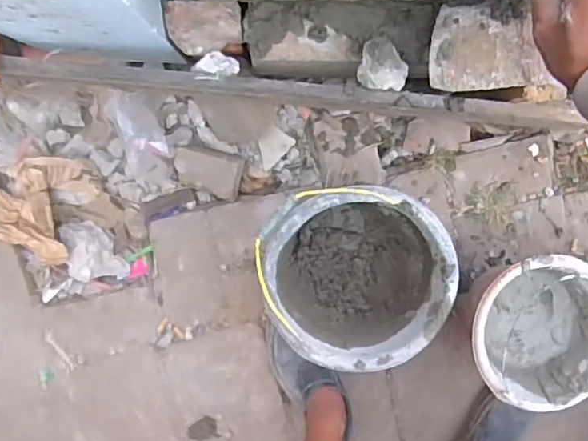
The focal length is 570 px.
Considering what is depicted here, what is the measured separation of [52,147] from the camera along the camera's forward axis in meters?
1.028

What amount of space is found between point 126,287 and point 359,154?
19.21 inches

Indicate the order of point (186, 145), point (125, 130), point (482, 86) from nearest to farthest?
1. point (482, 86)
2. point (125, 130)
3. point (186, 145)

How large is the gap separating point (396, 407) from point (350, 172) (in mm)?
462

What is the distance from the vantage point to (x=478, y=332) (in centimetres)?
87.0

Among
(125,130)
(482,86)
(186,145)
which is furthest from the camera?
(186,145)

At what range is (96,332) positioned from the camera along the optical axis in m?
1.052

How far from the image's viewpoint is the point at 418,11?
2.524ft

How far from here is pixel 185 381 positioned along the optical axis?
3.484 ft

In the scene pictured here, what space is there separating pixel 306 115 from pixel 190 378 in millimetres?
524

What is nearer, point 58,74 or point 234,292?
point 58,74

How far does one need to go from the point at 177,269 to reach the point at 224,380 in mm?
222

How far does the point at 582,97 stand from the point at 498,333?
0.607m

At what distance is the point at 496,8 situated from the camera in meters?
0.672

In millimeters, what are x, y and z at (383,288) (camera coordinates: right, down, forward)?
(161, 121, 997)

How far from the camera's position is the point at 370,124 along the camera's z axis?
1.003m

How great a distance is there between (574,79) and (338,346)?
1.931 feet

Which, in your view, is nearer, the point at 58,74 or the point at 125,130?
the point at 58,74

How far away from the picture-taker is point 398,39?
786 millimetres

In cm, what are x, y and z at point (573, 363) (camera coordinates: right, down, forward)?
(48.2, 24.7, 93.1)

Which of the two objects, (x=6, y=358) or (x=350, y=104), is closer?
(x=350, y=104)

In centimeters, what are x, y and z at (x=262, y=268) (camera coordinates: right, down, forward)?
(-4.3, 7.0, 83.2)

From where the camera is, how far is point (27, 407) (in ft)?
3.527
